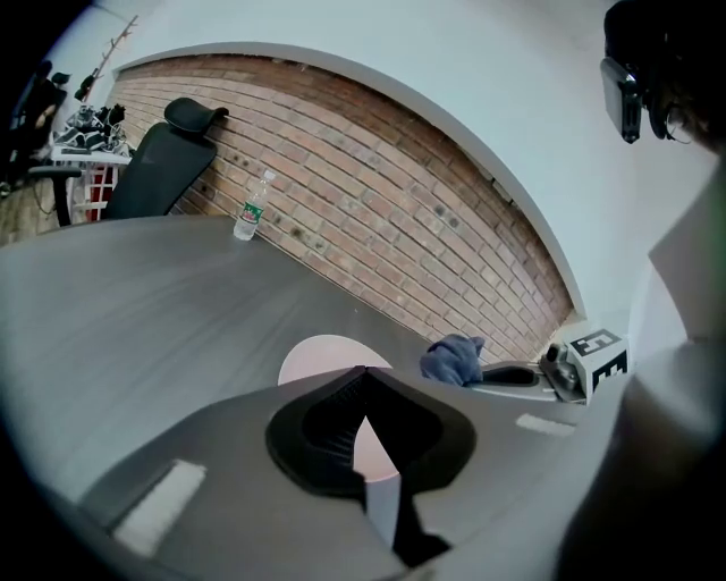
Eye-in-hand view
Find the depth of the brick wall at pixel (374, 170). I need it in meters. Tell me briefly. 0.526 m from the camera.
Find the depth of the spot at pixel (295, 199). I need it in meters. Tell me briefly. 0.554 m from the camera.
Find the depth of the spot at pixel (491, 387). I need it in meters. Tell me briefly. 0.141 m from the camera.
Find the depth of the spot at pixel (512, 213). I need it in meters. Tell me briefly. 0.556 m from the camera.
Find the depth of the spot at pixel (228, 363). I need it in meters. Tell me briefly. 0.187 m from the camera.
Find the depth of the spot at pixel (244, 314). I need it in meters. Tell me briefly. 0.272 m from the camera.
